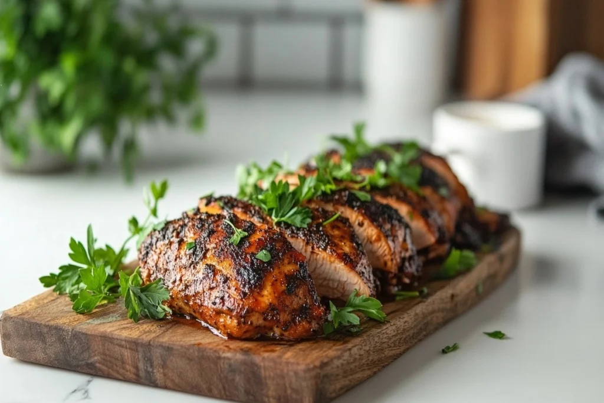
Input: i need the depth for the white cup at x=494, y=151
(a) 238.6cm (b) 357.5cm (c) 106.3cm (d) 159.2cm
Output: (c)
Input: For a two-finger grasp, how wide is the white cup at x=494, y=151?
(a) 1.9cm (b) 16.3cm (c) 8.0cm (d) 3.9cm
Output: (c)
